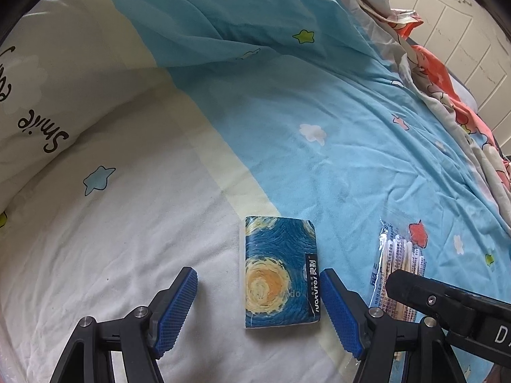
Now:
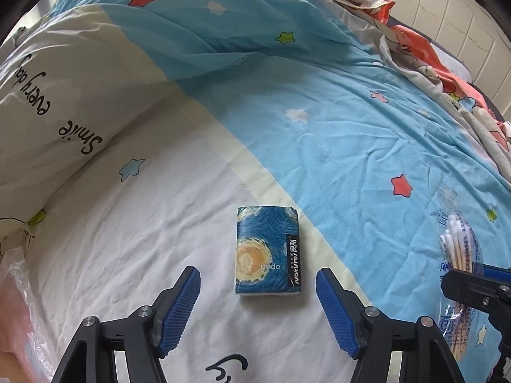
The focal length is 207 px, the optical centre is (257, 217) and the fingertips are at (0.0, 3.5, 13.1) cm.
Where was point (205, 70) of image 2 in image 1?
[205, 60]
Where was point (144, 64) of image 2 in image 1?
[130, 42]
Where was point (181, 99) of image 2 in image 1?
[170, 92]
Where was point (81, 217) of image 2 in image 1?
[39, 235]
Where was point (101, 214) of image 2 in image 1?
[61, 237]
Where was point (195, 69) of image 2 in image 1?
[192, 55]
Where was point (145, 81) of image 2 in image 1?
[128, 65]
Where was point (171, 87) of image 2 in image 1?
[160, 76]
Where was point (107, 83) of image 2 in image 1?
[80, 64]
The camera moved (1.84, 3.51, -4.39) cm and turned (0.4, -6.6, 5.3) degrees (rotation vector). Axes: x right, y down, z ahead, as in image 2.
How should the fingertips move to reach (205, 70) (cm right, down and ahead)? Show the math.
Same point in image 1: (205, 60)
Lens distortion: too large to triangulate
Estimated depth ~ 21.4 cm
Right of the camera ~ -6.7 cm
Down from the camera ~ -19.1 cm
Offset = (right, down, depth) - fingertips = (-6.7, -19.1, 21.4) - (0.0, 3.5, 13.1) = (-6.7, -22.6, 8.3) cm
Between the fingers? no
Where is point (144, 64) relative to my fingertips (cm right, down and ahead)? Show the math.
Same point in image 1: (130, 42)
Lens distortion: too large to triangulate
Estimated depth ~ 16.2 cm
Right of the camera ~ -12.9 cm
Down from the camera ~ -17.5 cm
Offset = (right, down, depth) - fingertips = (-12.9, -17.5, 16.2) - (0.0, 3.5, 13.1) = (-12.9, -21.0, 3.1) cm
Between the fingers? no
